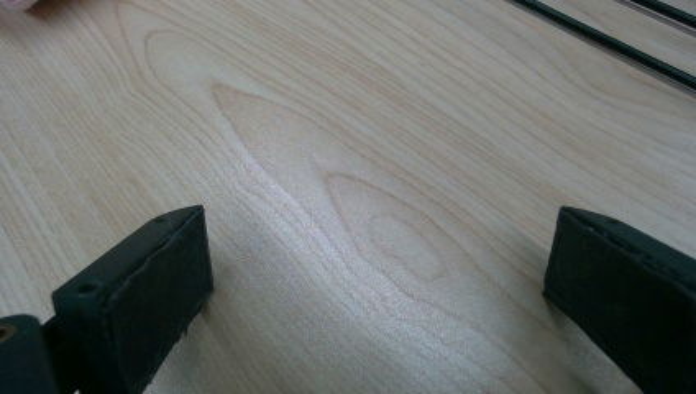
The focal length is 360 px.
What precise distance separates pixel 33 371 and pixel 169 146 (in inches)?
3.25

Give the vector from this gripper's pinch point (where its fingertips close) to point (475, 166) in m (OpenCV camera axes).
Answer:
(0.032, -0.016, 0.002)

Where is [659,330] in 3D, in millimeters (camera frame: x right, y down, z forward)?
(53, 23, 60)

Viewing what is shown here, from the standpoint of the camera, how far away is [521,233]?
104 millimetres

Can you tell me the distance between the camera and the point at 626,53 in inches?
5.32

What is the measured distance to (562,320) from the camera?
3.65 inches

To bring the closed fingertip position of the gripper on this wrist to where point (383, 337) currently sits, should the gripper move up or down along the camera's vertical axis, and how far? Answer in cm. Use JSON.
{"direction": "down", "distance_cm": 3.0}

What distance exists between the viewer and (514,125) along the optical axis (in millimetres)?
121

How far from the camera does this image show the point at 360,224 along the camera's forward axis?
0.105 meters

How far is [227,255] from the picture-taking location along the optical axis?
101mm

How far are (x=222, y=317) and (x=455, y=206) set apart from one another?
0.073 m

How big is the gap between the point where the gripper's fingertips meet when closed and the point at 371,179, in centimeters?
1.2

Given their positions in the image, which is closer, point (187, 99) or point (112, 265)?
point (112, 265)

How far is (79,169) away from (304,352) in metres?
0.093

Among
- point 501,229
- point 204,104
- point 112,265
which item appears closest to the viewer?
point 112,265

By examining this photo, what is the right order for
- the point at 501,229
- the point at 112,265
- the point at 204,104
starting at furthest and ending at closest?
the point at 204,104 > the point at 501,229 > the point at 112,265

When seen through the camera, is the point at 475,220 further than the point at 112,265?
Yes

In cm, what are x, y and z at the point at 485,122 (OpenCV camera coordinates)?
(4.7, -2.5, 12.2)

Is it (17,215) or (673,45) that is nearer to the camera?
(17,215)

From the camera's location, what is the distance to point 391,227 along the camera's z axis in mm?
105

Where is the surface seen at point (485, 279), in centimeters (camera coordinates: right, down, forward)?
(3.8, 2.3, 9.8)

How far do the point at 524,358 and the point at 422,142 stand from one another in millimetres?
69

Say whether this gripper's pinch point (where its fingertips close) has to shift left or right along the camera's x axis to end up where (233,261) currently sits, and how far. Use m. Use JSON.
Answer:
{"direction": "left", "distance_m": 0.041}

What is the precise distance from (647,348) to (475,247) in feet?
0.147

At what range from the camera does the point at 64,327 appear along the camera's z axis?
5.4 centimetres

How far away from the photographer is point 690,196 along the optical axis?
0.357 ft

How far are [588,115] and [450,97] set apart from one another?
0.156ft
